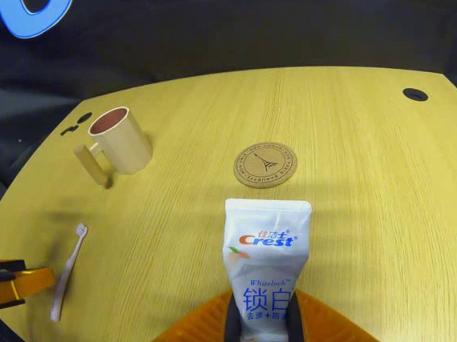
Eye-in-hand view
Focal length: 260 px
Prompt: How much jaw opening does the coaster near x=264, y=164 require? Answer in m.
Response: 0.09 m.

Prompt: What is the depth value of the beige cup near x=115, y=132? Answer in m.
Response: 0.35 m.

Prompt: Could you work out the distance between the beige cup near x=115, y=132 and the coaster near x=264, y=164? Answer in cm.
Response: 24 cm.

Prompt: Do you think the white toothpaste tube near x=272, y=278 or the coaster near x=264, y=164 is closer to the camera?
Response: The white toothpaste tube.

